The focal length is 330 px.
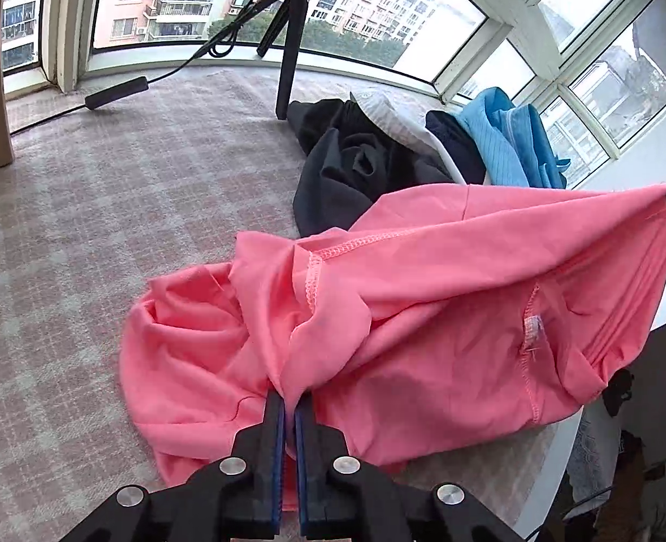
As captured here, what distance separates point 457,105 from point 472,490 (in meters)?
1.071

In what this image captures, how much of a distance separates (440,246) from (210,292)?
0.120 meters

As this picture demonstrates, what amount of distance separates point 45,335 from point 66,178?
0.150 m

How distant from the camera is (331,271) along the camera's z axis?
13.7cm

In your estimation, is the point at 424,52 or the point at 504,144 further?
the point at 424,52

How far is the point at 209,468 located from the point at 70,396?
6.10 inches

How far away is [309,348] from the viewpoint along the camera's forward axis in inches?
4.53

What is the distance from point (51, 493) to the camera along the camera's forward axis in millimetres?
107

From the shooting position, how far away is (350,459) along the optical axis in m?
0.075

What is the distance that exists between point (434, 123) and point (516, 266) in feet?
0.908

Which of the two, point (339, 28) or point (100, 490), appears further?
point (339, 28)

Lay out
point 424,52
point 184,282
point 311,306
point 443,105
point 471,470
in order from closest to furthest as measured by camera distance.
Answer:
1. point 311,306
2. point 184,282
3. point 471,470
4. point 424,52
5. point 443,105

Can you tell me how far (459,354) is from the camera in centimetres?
14.5

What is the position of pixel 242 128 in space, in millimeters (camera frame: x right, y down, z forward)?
(-100, -169, 355)

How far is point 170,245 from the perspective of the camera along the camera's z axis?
238mm

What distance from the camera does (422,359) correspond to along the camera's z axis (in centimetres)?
14.1

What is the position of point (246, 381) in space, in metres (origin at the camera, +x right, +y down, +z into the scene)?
(-0.040, 0.051, 0.146)

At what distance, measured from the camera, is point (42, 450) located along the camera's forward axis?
0.119m

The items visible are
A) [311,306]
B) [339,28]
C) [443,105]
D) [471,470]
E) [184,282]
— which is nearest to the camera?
[311,306]

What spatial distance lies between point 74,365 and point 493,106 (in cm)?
47.3

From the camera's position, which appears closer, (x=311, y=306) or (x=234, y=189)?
(x=311, y=306)

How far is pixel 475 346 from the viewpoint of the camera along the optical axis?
0.146 meters

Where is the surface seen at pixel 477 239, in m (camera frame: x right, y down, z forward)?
(0.064, -0.015, 0.136)
